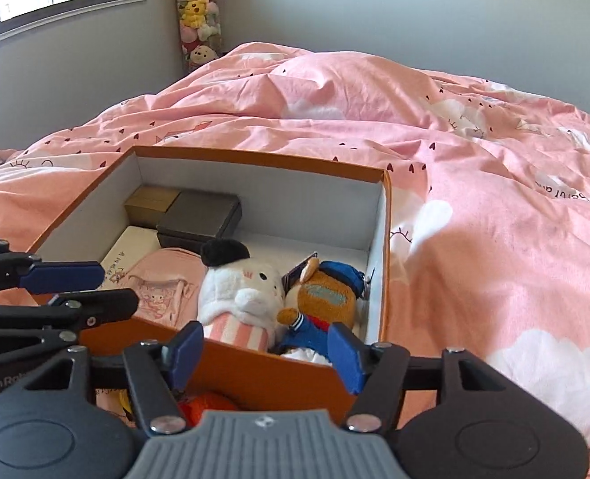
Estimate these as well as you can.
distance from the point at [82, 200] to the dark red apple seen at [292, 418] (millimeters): Dark red apple not found
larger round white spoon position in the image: Can't see any larger round white spoon
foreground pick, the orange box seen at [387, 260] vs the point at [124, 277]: orange box seen at [387, 260]
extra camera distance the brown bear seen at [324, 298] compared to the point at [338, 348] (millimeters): 150
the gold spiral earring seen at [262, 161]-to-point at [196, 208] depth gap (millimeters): Gold spiral earring not visible
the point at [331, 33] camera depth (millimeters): 1729
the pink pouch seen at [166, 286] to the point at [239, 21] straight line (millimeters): 2139
